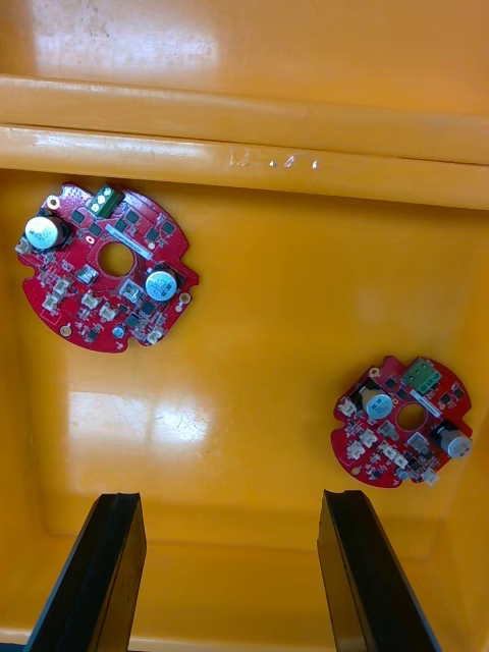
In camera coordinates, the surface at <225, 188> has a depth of 208 mm.
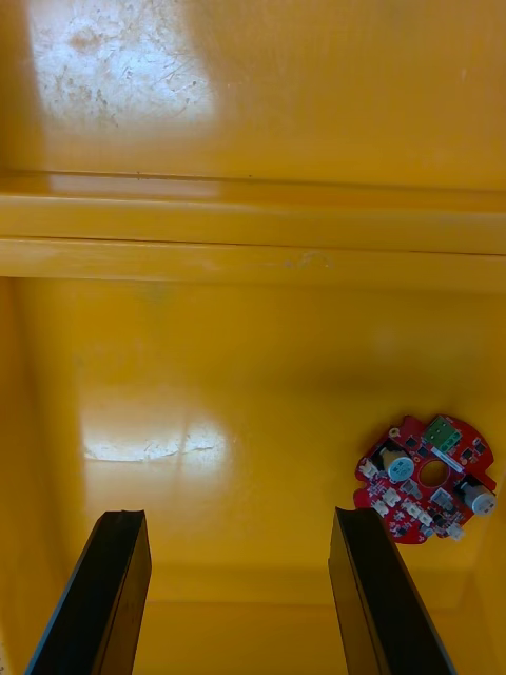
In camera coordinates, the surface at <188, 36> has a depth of 181 mm.
